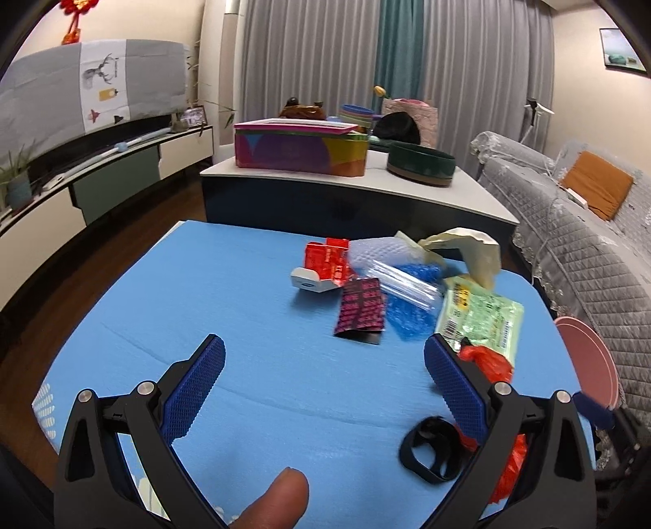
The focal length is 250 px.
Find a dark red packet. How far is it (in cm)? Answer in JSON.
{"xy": [360, 311], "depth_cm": 27.9}
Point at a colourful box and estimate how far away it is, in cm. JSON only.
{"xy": [301, 150], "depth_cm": 38.8}
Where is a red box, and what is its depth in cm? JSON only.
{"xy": [329, 260], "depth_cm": 33.8}
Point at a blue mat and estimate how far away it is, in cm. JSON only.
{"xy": [203, 293], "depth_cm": 30.0}
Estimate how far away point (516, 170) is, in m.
1.062
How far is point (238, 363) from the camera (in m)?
0.227
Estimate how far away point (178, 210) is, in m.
1.234
